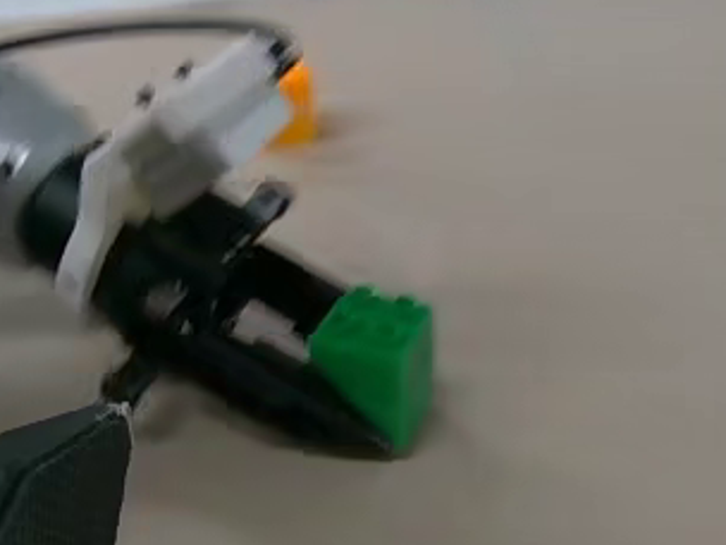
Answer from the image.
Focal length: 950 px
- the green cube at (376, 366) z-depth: 29.8 cm
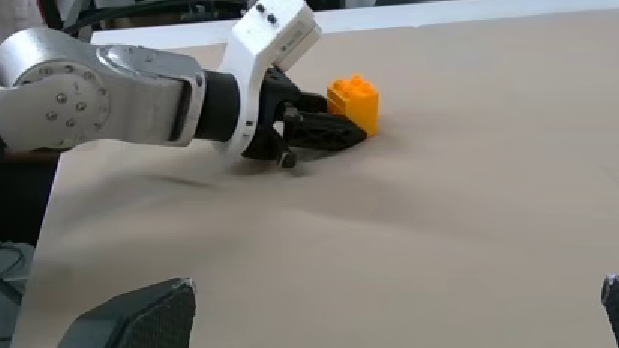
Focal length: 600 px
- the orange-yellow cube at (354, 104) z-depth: 46.1 cm
